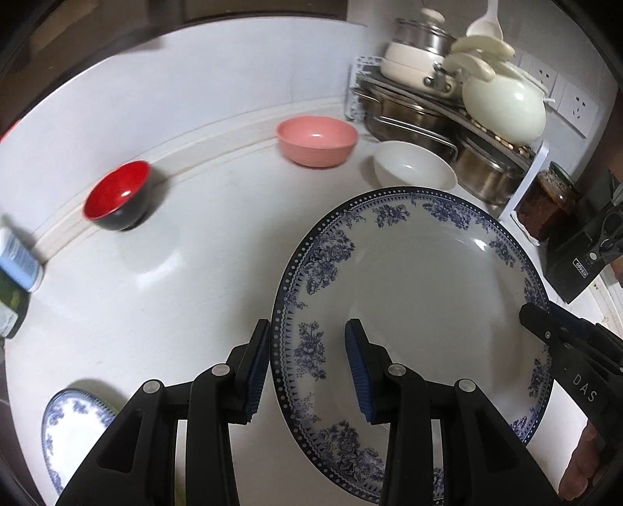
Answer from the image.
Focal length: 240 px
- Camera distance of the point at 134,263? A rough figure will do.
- around 10 in
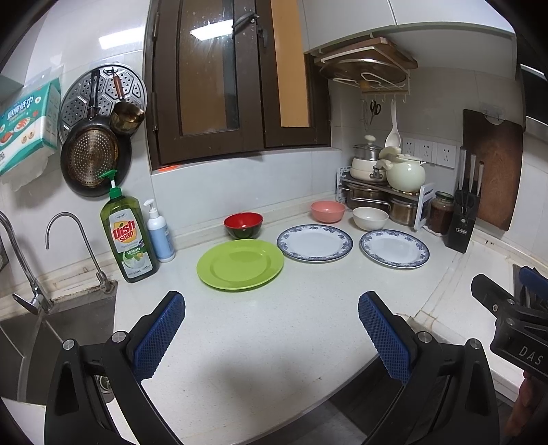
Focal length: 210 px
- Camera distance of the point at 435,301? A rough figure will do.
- around 13 in
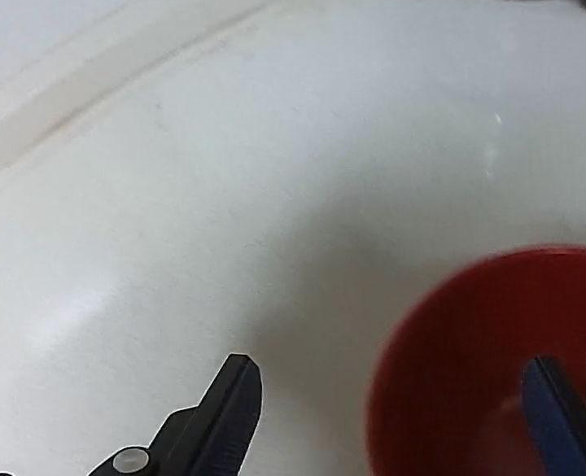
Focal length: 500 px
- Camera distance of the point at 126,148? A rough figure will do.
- around 15 in
